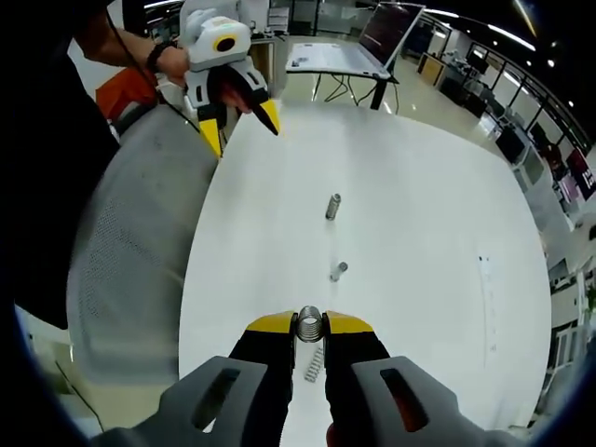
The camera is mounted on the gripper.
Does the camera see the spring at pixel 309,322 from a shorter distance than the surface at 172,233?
yes
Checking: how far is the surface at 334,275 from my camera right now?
roughly 26.0 cm
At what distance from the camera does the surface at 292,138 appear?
roughly 41.5 cm
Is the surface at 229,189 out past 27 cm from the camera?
yes
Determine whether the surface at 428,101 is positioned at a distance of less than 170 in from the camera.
yes
